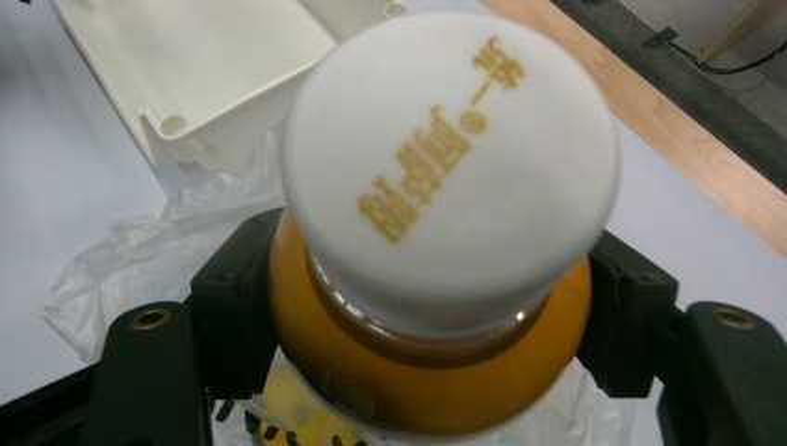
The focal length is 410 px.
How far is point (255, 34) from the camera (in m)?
0.388
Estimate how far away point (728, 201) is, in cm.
34.2
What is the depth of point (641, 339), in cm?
7.3
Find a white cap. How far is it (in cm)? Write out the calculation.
Location: (450, 158)
Edges: (307, 242), (601, 94)
Size in the image = sqrt((601 - 307)^2 + (242 - 94)^2) = 329 px
Real size: about 4.0 cm
Depth = focal length * real size / size in the image = 410 * 4.0 / 329 = 5.0 cm
